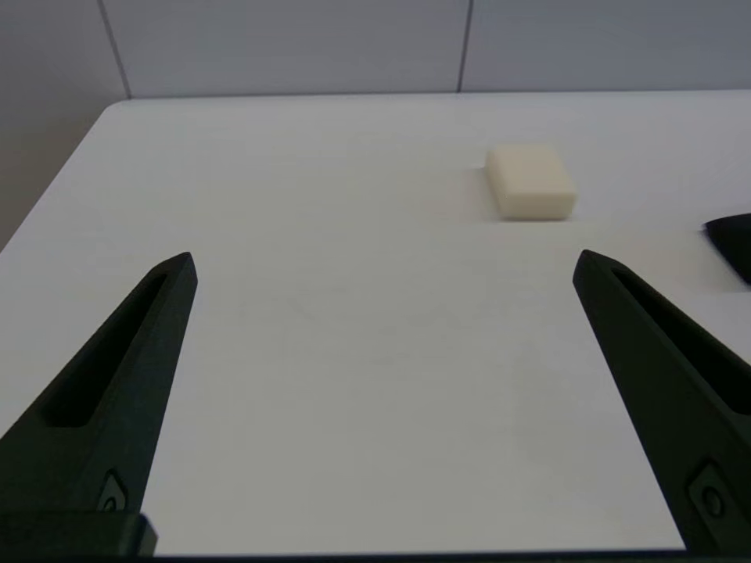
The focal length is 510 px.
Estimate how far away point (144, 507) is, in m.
0.259
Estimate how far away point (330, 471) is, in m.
0.272
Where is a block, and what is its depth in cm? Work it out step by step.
Location: (532, 186)
Edges: (488, 182), (572, 182)
Size in the image = 572 - 488 = 84 px
Actual size ≈ 6.9 cm
Depth = focal length · actual size / size in the image = 510 · 6.9 / 84 = 41.9 cm
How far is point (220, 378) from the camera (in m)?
0.316
